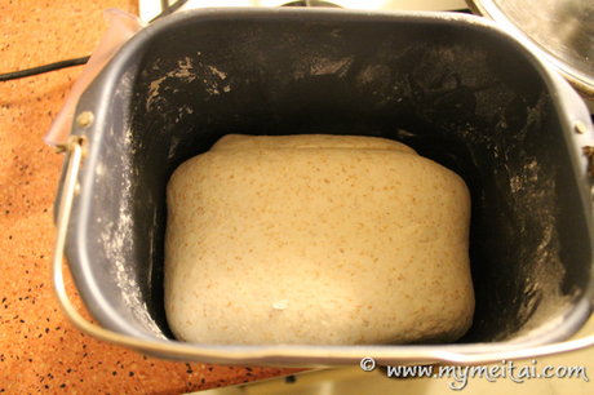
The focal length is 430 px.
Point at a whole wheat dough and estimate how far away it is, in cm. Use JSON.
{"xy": [317, 244], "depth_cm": 23.8}
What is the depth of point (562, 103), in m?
0.191
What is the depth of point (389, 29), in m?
0.212
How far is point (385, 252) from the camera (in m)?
0.240
